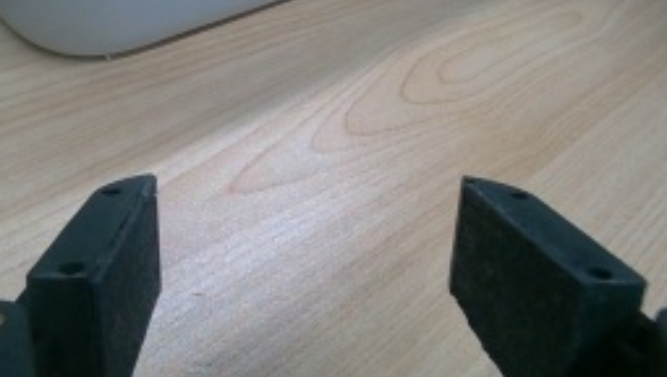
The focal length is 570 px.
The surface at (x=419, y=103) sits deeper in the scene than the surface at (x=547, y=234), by 4.6 inches.
